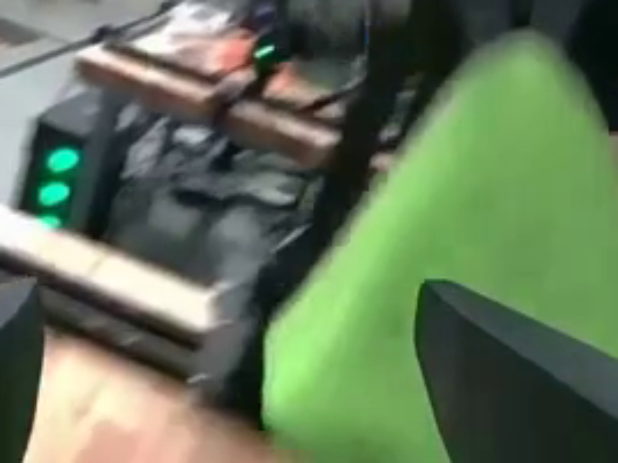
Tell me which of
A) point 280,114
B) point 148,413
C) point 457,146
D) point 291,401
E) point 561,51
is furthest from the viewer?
point 280,114

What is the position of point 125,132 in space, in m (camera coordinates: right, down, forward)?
(-0.508, -0.274, 2.005)

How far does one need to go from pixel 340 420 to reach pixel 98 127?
1715 millimetres

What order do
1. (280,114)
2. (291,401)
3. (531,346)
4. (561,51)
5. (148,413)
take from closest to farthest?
1. (531,346)
2. (291,401)
3. (561,51)
4. (148,413)
5. (280,114)

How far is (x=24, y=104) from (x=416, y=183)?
3.75 metres

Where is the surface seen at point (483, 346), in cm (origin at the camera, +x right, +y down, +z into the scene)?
(2.0, 1.3, 9.3)

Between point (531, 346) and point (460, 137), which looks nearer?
point (531, 346)

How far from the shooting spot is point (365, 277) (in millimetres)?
175

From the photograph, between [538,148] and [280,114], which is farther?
[280,114]

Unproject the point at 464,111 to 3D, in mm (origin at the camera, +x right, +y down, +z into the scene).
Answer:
(38, -30, 196)

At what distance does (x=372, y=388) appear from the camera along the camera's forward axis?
0.17 meters

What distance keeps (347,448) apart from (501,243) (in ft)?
0.20

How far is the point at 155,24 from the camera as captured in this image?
83.26 inches

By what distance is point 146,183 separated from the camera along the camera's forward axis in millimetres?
2719

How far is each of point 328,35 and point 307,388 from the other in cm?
18.5

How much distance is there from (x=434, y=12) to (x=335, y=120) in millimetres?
1563

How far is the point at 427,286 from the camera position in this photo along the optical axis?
0.360ft

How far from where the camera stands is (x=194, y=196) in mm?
2803

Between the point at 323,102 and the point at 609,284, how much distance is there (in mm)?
1758

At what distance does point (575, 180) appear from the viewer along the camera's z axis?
0.656ft

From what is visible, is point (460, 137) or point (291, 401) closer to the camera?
point (291, 401)

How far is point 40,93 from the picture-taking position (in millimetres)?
3799

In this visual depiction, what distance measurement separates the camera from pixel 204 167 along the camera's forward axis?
112.58 inches
